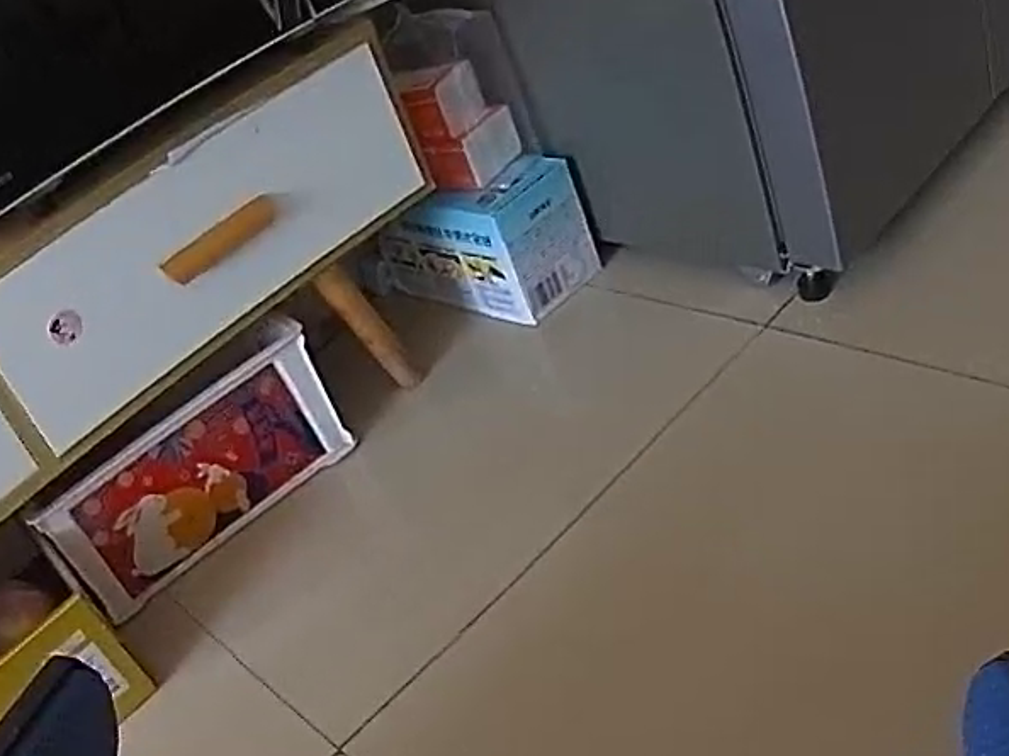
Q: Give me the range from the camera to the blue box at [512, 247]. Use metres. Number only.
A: 1.163
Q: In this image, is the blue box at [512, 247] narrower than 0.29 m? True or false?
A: True.
